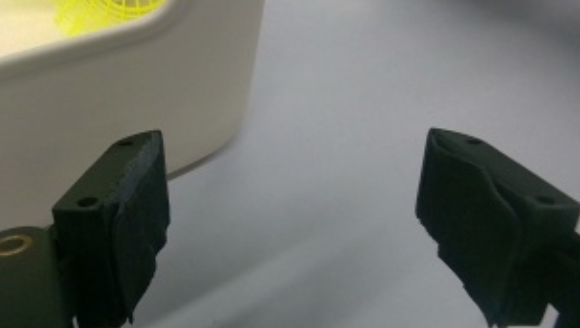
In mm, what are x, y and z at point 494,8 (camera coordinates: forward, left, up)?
(303, -143, 109)

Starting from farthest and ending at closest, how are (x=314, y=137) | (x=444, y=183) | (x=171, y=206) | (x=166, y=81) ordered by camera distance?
(x=314, y=137) > (x=171, y=206) > (x=166, y=81) > (x=444, y=183)

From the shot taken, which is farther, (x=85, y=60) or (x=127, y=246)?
(x=85, y=60)

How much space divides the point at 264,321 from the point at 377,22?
202mm

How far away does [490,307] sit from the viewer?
0.272ft

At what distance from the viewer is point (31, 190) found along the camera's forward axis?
127mm

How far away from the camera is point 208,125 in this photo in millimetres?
161

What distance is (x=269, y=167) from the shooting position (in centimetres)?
18.9

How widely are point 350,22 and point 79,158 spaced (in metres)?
0.194

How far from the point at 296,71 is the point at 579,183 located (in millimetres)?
153

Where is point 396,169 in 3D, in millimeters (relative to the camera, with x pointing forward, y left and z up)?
(200, -50, -3)

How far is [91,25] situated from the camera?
222 millimetres

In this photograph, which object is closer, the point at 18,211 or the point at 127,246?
the point at 127,246

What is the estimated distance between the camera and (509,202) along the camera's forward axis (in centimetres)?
7.9

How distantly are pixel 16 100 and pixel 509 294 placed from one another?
117 millimetres

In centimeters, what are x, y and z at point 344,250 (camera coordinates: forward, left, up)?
(17.1, -2.2, -3.5)

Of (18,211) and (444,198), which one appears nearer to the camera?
(444,198)

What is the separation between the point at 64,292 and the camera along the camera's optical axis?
0.064 meters

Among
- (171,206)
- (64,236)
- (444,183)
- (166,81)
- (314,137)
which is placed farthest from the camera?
(314,137)

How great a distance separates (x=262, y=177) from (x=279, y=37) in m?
0.101

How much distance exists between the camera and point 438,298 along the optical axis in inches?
6.51

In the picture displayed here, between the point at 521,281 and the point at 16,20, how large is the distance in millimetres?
255

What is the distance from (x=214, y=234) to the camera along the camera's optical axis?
165 millimetres
